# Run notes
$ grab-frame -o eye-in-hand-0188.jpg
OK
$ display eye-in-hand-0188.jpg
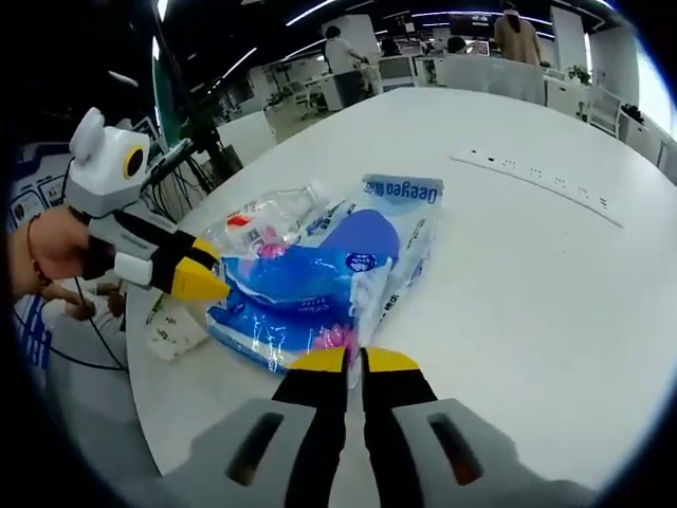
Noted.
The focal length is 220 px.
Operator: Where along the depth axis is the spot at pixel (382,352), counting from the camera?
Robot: approximately 9.4 cm
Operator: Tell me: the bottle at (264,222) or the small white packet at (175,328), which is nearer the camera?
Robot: the small white packet
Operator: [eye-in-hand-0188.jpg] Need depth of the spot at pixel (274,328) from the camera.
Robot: approximately 14.8 cm
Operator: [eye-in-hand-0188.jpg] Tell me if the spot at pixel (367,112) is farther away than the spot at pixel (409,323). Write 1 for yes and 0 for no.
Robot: 1
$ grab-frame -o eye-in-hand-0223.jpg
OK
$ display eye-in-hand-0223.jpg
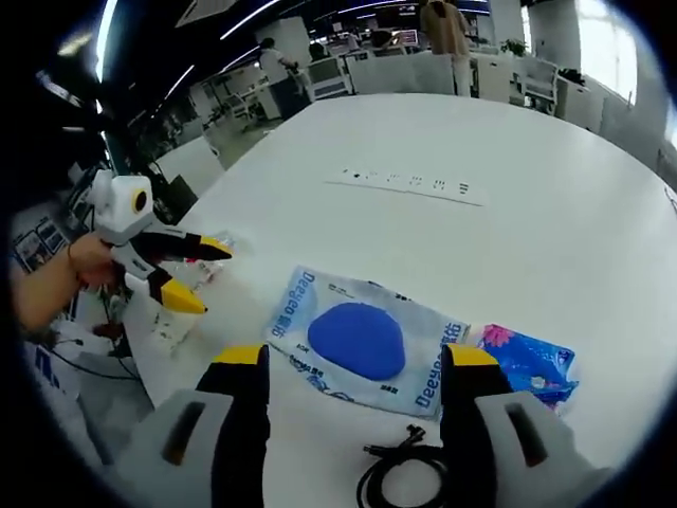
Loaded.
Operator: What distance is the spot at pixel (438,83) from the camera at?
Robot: approximately 71.1 cm
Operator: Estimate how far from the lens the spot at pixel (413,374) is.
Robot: approximately 18.3 cm
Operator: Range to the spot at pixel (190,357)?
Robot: approximately 25.9 cm
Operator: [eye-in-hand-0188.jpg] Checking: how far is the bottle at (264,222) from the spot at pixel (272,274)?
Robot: approximately 6.2 cm
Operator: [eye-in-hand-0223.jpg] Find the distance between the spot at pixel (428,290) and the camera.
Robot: approximately 24.6 cm
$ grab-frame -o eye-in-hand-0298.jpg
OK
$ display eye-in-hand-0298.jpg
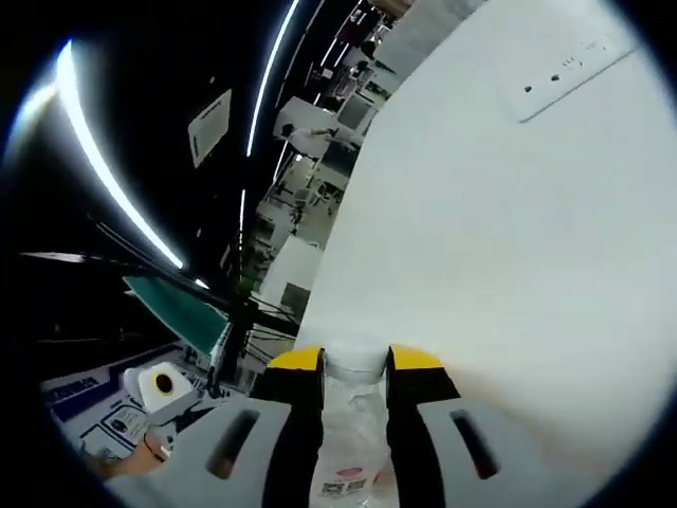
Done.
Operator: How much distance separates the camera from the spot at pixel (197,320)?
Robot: approximately 42.7 cm
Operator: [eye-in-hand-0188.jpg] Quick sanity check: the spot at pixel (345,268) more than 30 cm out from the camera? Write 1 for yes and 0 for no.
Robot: 0
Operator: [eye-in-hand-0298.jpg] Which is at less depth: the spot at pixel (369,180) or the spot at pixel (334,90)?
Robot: the spot at pixel (369,180)
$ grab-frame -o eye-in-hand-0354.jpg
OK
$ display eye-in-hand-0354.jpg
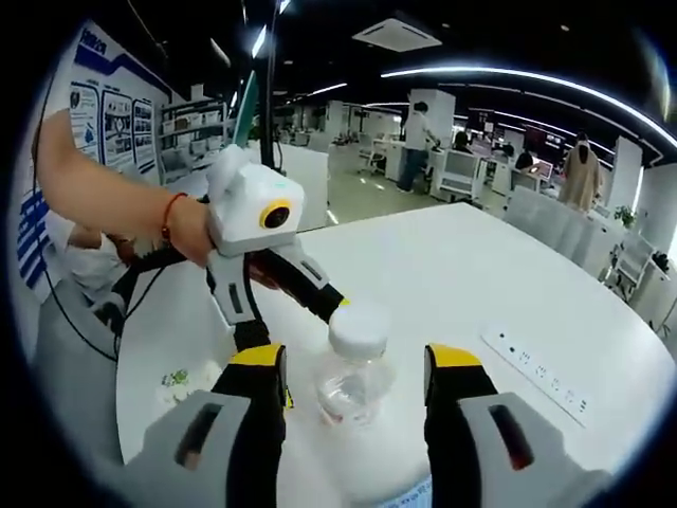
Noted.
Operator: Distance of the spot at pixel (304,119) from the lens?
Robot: approximately 476.0 cm
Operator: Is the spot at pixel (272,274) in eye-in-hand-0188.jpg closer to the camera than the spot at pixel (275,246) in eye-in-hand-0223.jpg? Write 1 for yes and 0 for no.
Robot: 1
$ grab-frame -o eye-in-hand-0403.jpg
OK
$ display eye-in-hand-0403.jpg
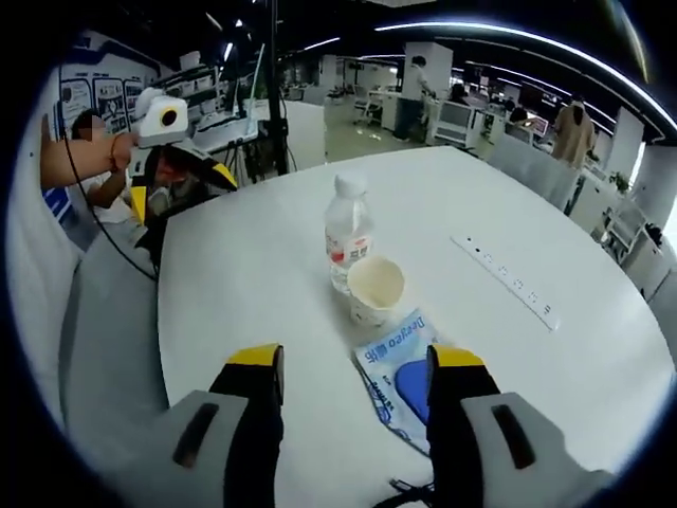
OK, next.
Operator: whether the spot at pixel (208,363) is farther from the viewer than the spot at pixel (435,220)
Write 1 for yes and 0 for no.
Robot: 0
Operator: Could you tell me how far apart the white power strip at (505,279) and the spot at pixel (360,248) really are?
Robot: approximately 29.9 cm
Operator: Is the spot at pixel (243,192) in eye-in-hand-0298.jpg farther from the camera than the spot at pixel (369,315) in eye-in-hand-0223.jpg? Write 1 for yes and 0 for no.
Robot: 1
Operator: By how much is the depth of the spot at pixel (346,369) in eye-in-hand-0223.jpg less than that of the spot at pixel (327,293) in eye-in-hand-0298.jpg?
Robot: 17.2 cm
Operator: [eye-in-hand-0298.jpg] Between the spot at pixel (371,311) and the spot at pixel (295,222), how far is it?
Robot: approximately 520.9 cm
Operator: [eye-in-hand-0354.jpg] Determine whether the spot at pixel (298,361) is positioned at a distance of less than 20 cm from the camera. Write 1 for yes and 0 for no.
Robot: 0
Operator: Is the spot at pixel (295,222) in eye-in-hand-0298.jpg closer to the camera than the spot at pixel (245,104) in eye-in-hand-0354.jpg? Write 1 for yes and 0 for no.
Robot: 0
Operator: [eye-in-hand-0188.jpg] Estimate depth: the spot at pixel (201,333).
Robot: approximately 15.9 cm
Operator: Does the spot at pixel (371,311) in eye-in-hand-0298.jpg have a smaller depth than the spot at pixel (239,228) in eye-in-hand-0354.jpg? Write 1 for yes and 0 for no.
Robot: 0
